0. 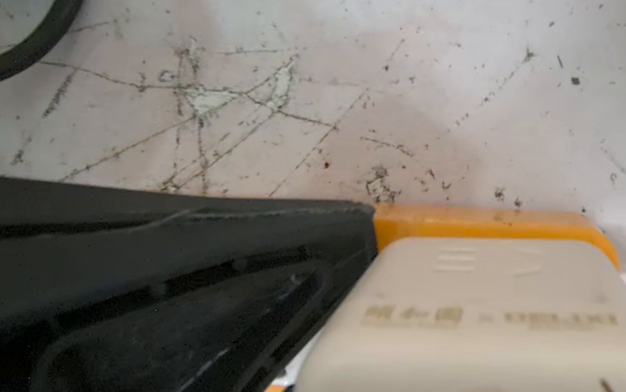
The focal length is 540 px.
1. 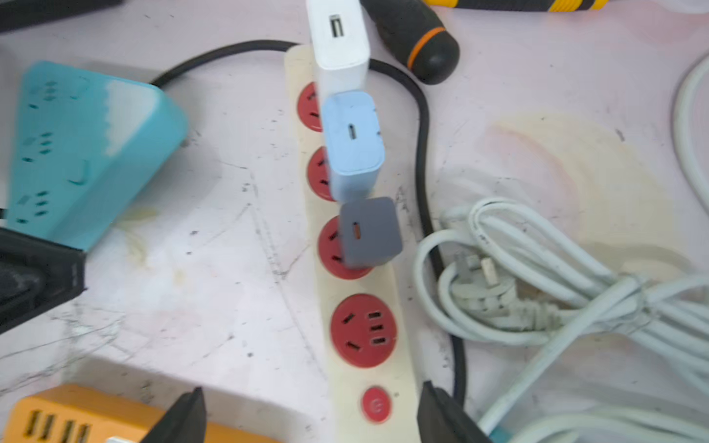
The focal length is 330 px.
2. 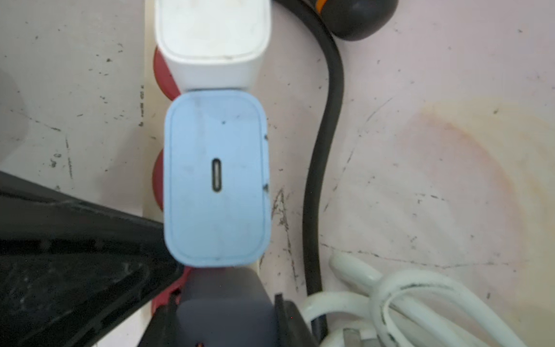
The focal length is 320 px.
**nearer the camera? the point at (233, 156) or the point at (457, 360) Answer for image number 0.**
point at (457, 360)

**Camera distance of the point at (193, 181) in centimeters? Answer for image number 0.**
20.0

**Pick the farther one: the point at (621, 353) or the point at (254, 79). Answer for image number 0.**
point at (254, 79)

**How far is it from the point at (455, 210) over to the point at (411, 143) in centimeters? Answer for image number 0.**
2.6

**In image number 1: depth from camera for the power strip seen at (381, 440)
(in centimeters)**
17.6

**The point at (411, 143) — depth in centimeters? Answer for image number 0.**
17.5

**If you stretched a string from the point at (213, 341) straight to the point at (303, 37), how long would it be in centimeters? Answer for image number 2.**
13.5

